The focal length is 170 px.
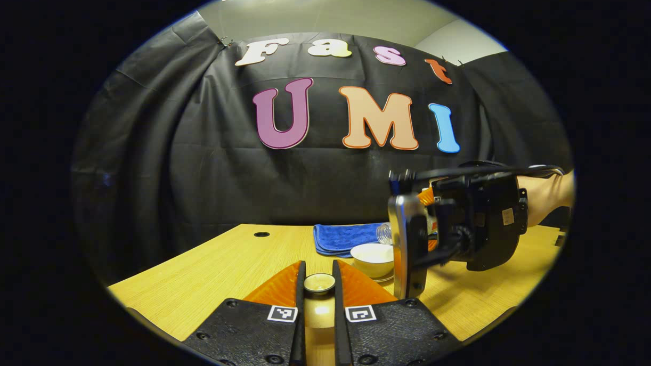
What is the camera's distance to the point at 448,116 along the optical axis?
662mm

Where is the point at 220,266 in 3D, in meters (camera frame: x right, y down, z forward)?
(-0.213, 0.193, 0.260)

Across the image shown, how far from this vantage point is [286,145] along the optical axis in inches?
24.56

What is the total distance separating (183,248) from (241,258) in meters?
0.432

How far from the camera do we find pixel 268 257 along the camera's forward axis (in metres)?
0.343

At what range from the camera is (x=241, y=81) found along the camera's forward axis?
2.016 ft

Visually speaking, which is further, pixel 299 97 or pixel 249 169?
pixel 249 169

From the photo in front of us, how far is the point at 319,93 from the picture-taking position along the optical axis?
2.060ft

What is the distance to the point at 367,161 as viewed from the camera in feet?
2.118

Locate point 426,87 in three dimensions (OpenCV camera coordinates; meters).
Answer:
(0.556, -0.592, 0.665)

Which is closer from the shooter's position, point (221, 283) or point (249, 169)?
point (221, 283)

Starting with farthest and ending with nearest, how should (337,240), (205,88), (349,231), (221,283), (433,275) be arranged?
1. (205,88)
2. (349,231)
3. (337,240)
4. (433,275)
5. (221,283)

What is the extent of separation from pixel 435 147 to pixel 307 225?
0.694 metres

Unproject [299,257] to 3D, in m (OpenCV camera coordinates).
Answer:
(-0.059, 0.192, 0.349)

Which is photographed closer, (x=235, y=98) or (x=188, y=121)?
(x=188, y=121)

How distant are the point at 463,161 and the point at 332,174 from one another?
0.695 m

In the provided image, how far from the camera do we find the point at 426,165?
654 millimetres

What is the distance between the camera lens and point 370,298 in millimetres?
80

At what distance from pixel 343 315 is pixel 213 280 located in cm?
27.3

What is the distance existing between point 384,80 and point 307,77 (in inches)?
14.62

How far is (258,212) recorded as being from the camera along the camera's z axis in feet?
2.100

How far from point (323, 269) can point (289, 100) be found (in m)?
0.683

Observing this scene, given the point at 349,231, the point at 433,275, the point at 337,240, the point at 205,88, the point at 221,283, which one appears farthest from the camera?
the point at 205,88
